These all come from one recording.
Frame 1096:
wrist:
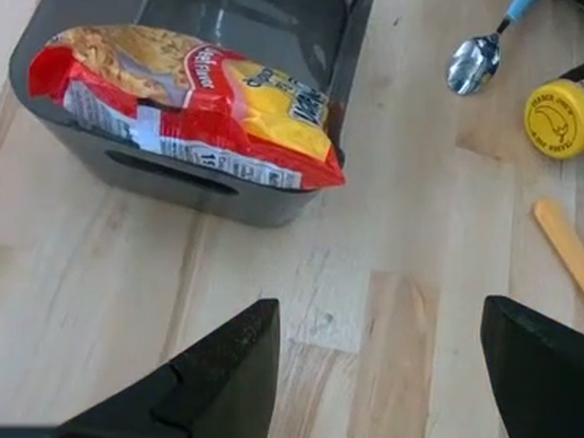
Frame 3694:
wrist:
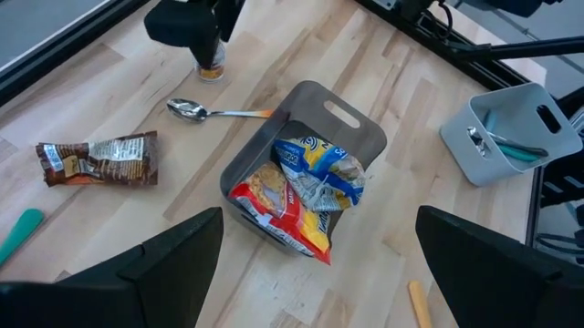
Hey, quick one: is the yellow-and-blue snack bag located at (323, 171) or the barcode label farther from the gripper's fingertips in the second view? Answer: the barcode label
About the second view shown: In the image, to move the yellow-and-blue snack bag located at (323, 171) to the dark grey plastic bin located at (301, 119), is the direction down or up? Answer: up
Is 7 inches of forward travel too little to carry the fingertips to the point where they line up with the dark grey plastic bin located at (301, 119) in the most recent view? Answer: yes
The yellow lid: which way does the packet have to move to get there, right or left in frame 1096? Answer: right
